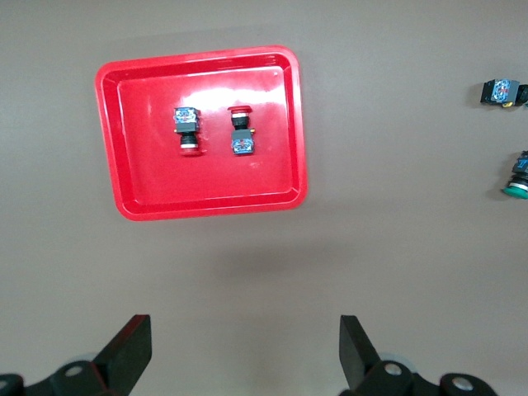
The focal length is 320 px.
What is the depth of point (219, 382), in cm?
64.6
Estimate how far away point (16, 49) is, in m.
0.535
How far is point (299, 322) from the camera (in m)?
0.615
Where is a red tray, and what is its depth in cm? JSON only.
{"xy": [158, 183], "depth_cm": 57.1}
